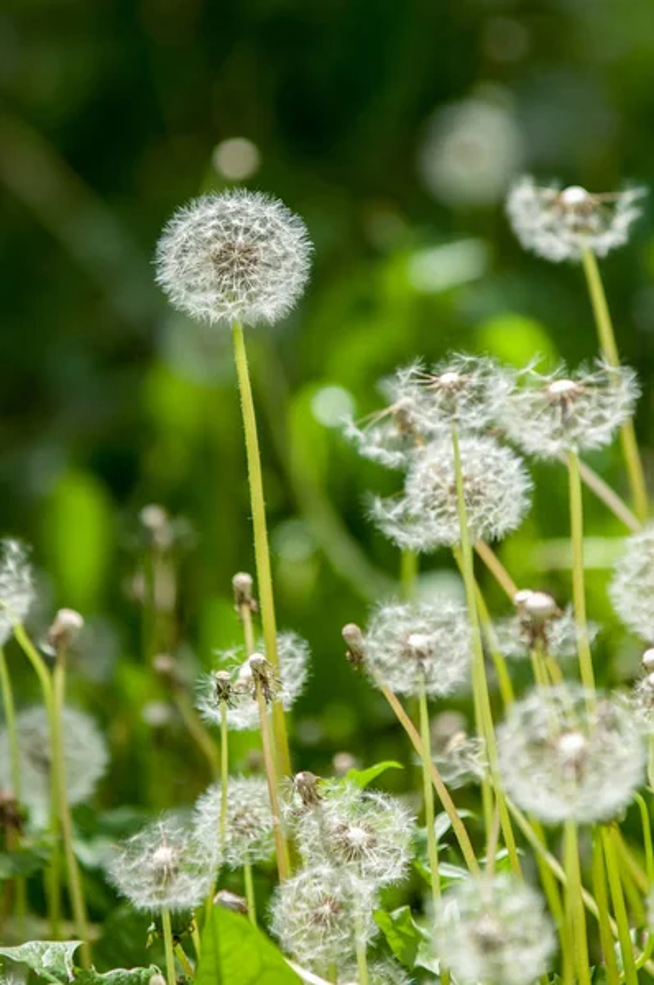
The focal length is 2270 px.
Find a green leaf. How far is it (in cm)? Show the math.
Position in the image: (400, 933)
Opposite edges: (383, 910), (414, 964)
Apparent span = √((414 - 383)² + (964 - 910)²) = 62 px
Physical span ≈ 1.9 cm
Distance from the camera = focal length · physical span / apparent span = 2270 · 1.9 / 62 = 69.6 cm
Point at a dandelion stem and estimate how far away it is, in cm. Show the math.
Position in the image: (262, 536)
Opposite edges: (239, 322), (285, 772)
Apparent span = √((285 - 239)² + (772 - 322)²) = 452 px
Physical span ≈ 13.4 cm
Distance from the camera = focal length · physical span / apparent span = 2270 · 13.4 / 452 = 67.3 cm
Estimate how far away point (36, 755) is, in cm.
87.5
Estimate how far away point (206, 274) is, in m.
0.69
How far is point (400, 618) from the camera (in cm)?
73.0
